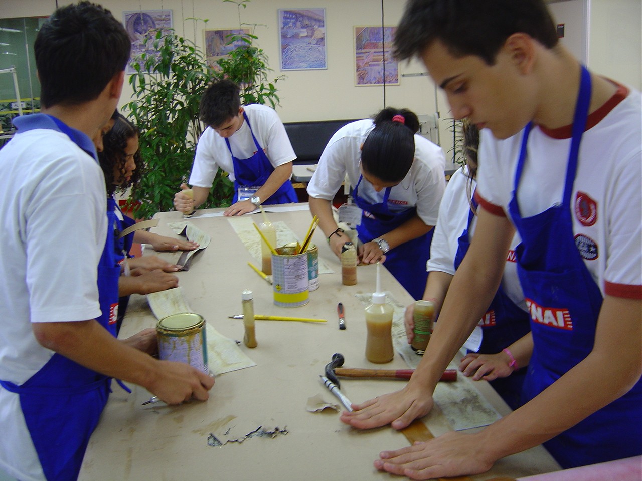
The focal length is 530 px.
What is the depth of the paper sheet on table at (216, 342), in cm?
148.4
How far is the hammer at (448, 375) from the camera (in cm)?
129.7
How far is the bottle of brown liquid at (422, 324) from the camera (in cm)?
142.0
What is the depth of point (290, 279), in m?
1.74
